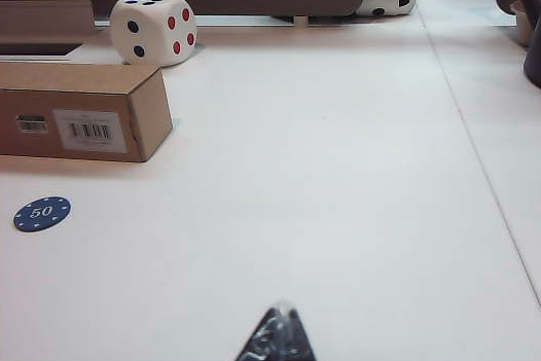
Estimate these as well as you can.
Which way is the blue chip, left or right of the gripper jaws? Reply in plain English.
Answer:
Easy: left.
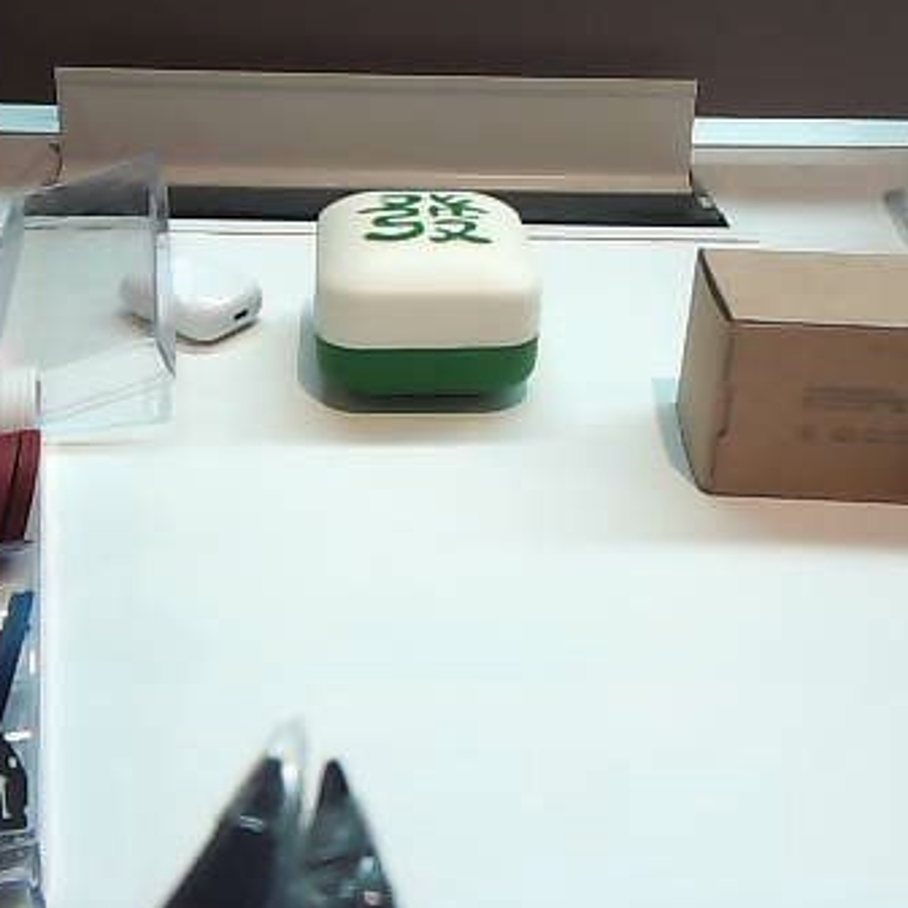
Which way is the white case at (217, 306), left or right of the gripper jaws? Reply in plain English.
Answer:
Easy: left.
